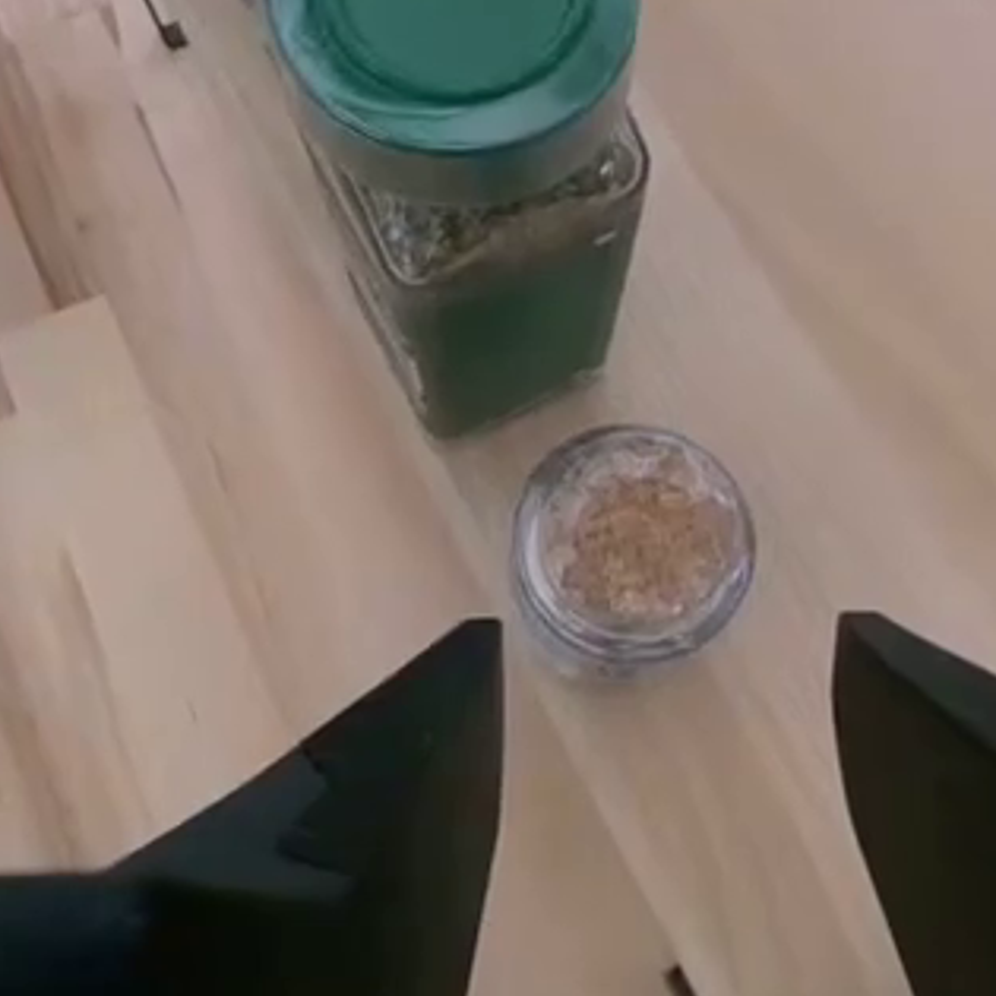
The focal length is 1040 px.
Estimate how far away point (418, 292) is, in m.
0.15
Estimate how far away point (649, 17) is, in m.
0.25
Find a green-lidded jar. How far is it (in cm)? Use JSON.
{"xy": [453, 20], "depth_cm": 12.3}
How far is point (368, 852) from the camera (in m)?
0.06
